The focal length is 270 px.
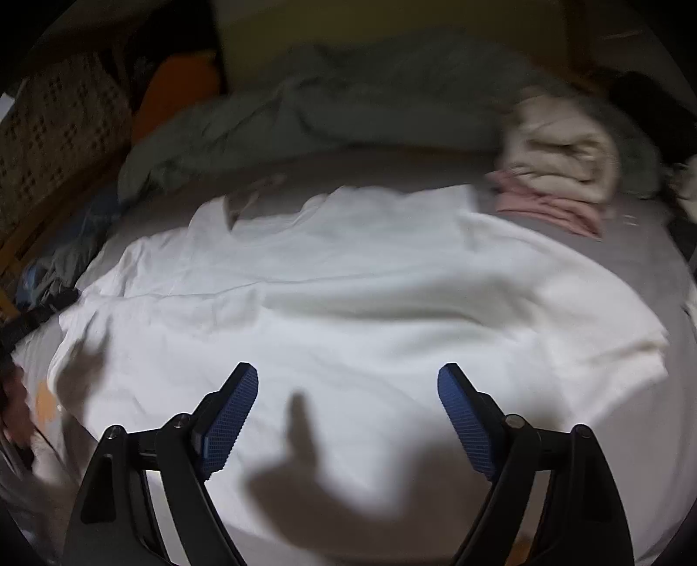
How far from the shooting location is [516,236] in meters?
0.191

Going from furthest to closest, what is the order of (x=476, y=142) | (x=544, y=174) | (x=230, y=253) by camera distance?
(x=476, y=142)
(x=230, y=253)
(x=544, y=174)

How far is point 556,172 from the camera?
0.570 ft

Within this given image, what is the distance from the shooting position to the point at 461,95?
0.373m

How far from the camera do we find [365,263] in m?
0.219

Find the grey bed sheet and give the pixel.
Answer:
(654, 261)

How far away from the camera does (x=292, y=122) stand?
445 millimetres

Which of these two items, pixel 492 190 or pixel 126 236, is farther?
pixel 126 236

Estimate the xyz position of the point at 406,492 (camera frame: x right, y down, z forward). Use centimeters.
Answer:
(2.9, 9.7, 10.3)

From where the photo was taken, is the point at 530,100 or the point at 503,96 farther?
the point at 503,96

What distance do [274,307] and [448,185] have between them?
0.250 meters

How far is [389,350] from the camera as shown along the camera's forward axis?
0.153 m

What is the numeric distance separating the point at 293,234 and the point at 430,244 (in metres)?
0.139

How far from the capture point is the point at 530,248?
0.192 meters

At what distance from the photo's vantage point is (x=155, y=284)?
0.859 ft

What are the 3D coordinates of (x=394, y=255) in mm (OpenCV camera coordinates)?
(39, -32, 217)

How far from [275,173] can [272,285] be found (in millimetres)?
322

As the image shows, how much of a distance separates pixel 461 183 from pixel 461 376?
28.1 cm
